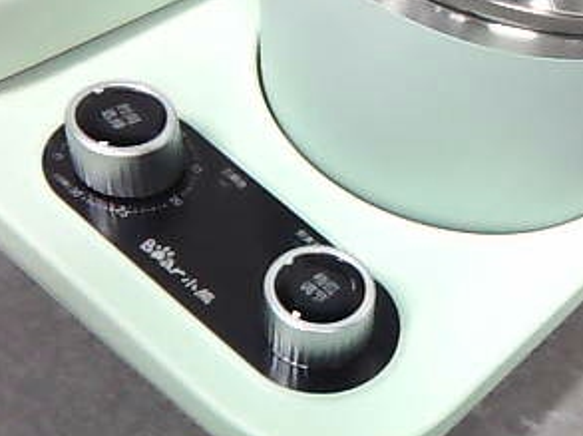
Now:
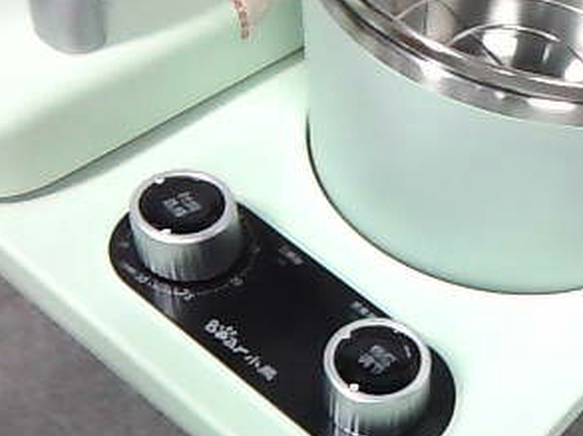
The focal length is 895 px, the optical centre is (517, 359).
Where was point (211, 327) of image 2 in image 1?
[148, 246]
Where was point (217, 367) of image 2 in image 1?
[153, 288]
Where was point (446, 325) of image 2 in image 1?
[393, 258]
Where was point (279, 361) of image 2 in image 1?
[217, 285]
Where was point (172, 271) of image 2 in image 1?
[108, 186]
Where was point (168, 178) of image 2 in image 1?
[107, 88]
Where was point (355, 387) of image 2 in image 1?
[296, 314]
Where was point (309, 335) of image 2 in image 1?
[249, 259]
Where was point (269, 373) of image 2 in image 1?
[207, 297]
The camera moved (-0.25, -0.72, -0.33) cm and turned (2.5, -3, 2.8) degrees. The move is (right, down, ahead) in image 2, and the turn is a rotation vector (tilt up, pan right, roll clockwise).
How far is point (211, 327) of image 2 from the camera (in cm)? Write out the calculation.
Same point in image 1: (148, 246)
Lens distortion: small
With the camera's turn undone = (148, 246) rotated by (-2.5, 3, -2.8) degrees = (199, 304)
Parallax in y = 304 − 327 = -23 px
Pixels from centre = 304 − 359 = -55 px
Depth = (focal length × move down − pixels from centre × move ahead) ÷ parallax = (895 × (-0.72) − (-55) × (-0.33)) ÷ (-23) = (-644.4 − 18.15) ÷ (-23) = -662.55 ÷ (-23) = 28.8 cm
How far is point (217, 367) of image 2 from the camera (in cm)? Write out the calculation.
Same point in image 1: (153, 288)
Lens distortion: small
With the camera's turn undone = (153, 288) rotated by (-2.5, 3, -2.8) degrees = (205, 345)
Parallax in y = 345 − 367 = -22 px
Pixels from centre = 345 − 359 = -14 px
Depth = (focal length × move down − pixels from centre × move ahead) ÷ parallax = (895 × (-0.72) − (-14) × (-0.33)) ÷ (-22) = (-644.4 − 4.62) ÷ (-22) = -649.02 ÷ (-22) = 29.5 cm
